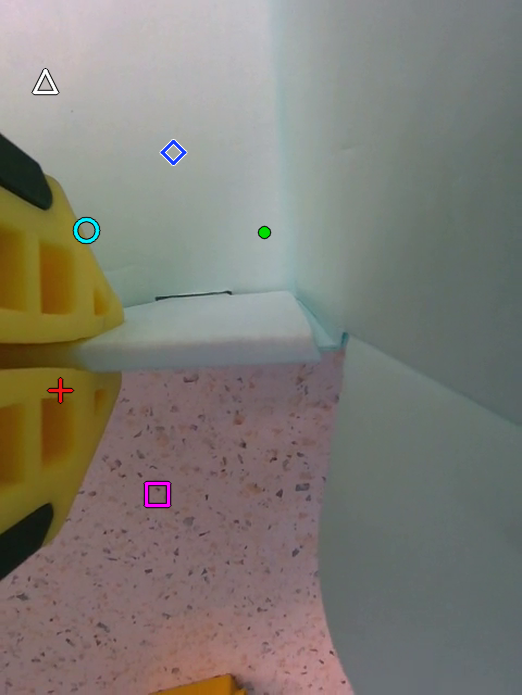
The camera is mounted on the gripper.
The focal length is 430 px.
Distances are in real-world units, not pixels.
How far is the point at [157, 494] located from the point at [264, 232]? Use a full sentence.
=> Taking depth into account, the point at [157, 494] and the point at [264, 232] are 9.1 cm apart.
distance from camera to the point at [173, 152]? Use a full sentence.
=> In this image, the depth of the point at [173, 152] is roughly 9.9 cm.
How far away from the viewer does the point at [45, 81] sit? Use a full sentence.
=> The camera is separated from the point at [45, 81] by 9.4 cm.
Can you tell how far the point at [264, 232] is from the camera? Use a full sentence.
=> The camera is separated from the point at [264, 232] by 10.5 cm.
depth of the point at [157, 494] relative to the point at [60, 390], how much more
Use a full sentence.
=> In this image, the point at [157, 494] is behind the point at [60, 390] by roughly 7.3 cm.
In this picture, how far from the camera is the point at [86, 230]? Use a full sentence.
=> The z-distance from the camera to the point at [86, 230] is 10.5 cm.
